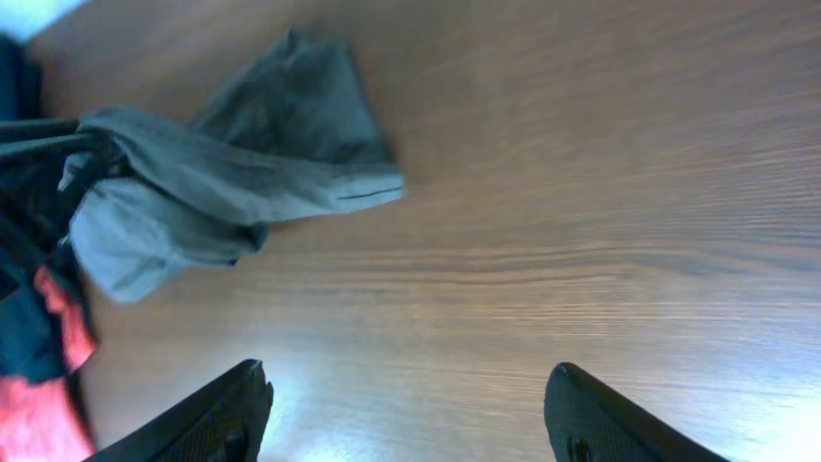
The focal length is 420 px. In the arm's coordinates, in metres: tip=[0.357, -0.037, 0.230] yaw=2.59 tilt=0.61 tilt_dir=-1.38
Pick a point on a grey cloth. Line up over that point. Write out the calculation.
Grey cloth: pixel (284, 126)
Going straight down, the gripper lands at: (545, 279)
Offset right in the image: about -0.241 m
Offset up in the image: about 0.137 m
Image right, in the arm's axes = (cos(yaw), sin(yaw)) = (cos(2.59), sin(2.59)) = (-0.852, 0.524)
Image up, in the arm's axes = (-sin(yaw), cos(yaw)) = (-0.524, -0.852)
Move = offset right * image right + offset up * image up = -0.241 * (-0.852, 0.524) + 0.137 * (-0.524, -0.852) = (0.134, -0.243) m
New position = tip + move = (0.357, -0.037) + (0.134, -0.243) = (0.491, -0.280) m
Distance to move = sqrt(0.134^2 + (-0.243)^2) = 0.277 m
Lined up before the move (within 0.02 m)? 0.277 >= 0.02, so no
